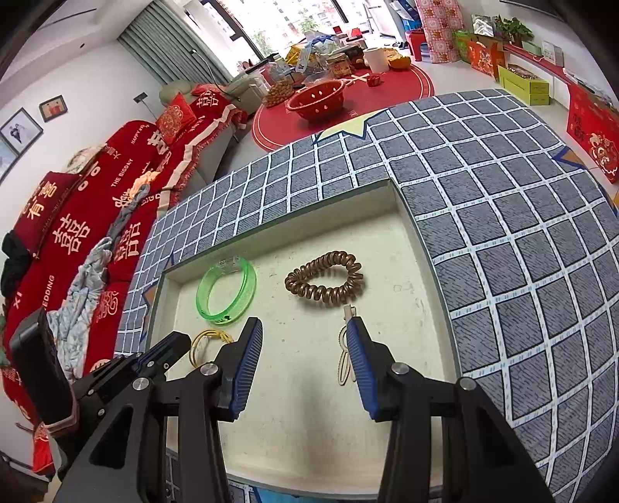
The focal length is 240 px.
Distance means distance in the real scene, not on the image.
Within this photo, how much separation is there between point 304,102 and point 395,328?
2.364ft

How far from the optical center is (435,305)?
0.436 ft

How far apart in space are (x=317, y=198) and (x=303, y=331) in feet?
0.462

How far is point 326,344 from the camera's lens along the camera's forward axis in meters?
0.165

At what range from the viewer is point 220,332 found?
0.693 feet

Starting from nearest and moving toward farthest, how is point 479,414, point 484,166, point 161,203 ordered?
point 479,414
point 484,166
point 161,203

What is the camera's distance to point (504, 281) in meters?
0.123

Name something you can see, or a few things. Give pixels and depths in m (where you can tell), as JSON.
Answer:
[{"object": "green bangle", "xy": [226, 290]}, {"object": "beige hair clip", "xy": [344, 357]}, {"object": "sunflower charm", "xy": [206, 342], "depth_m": 0.221}, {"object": "shallow cream tray", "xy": [406, 252], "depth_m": 0.172}, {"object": "brown spiral hair tie", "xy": [325, 284]}]

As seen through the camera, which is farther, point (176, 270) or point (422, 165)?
point (176, 270)

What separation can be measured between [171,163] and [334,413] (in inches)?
60.73

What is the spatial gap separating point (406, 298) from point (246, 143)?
2.137 meters

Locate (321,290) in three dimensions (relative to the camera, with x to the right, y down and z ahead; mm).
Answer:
(14, 19, 173)

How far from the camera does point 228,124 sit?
1.682 metres

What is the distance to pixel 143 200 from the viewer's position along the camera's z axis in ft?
3.380

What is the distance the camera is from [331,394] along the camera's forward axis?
0.477ft

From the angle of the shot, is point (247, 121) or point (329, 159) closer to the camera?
point (329, 159)

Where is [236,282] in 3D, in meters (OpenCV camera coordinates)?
(-0.069, 0.019, 0.241)

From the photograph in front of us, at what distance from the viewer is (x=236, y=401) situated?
6.6 centimetres
